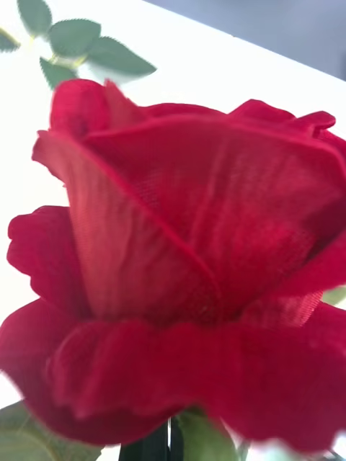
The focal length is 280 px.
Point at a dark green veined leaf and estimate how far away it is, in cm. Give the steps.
Pixel: (71, 37)
Opposite edges: (73, 19), (77, 56)
Apparent size = √((77 - 73)² + (56 - 19)²) = 37 px
Physical size ≈ 3.3 cm
Depth = focal length × physical size / apparent size = 280 × 3.3 / 37 = 25.0 cm
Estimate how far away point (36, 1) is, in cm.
22.7
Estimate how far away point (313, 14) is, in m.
0.400
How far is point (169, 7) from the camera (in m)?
0.296
